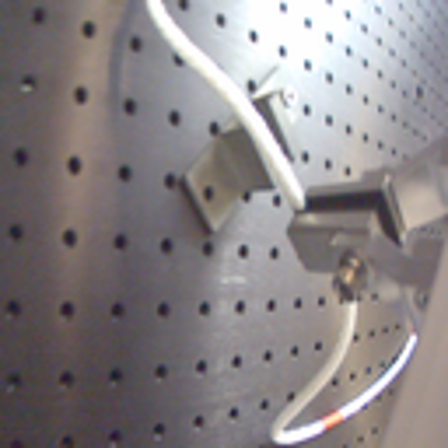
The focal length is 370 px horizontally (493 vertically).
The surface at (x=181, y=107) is 0.0 cm above the table.
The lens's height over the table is 16.4 cm.
